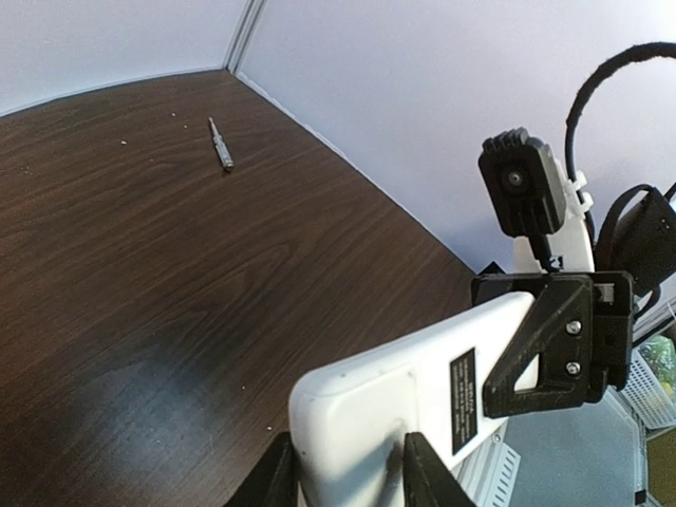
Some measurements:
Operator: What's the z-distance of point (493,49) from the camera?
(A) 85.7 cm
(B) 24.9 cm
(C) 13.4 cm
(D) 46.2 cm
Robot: D
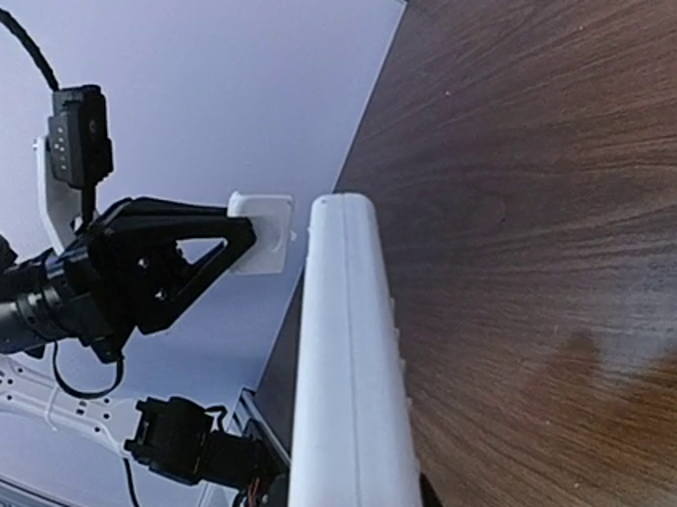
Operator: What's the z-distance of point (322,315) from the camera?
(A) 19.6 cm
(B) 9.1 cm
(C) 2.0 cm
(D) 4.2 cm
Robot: B
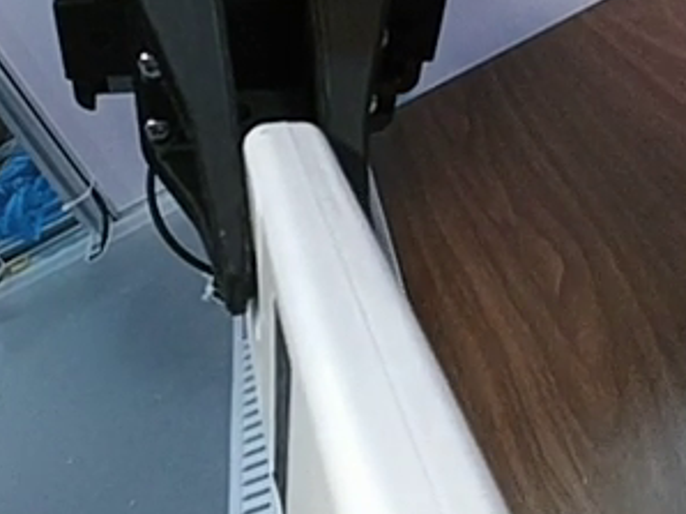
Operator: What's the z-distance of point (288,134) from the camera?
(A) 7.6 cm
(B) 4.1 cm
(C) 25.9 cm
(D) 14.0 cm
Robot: D
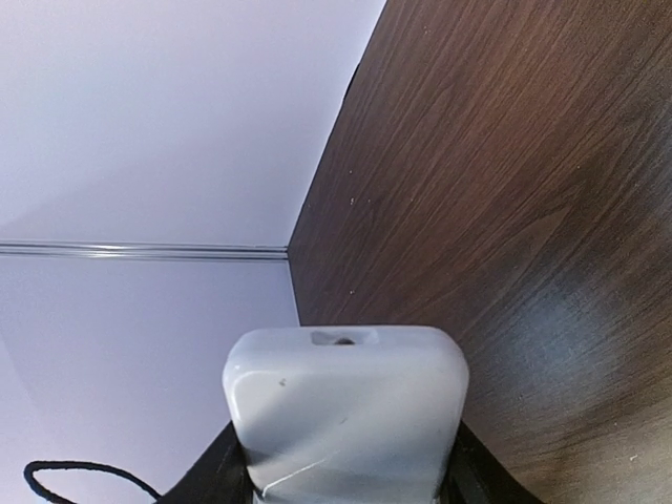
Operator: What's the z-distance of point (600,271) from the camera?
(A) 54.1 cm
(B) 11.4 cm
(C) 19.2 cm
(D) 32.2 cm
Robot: C
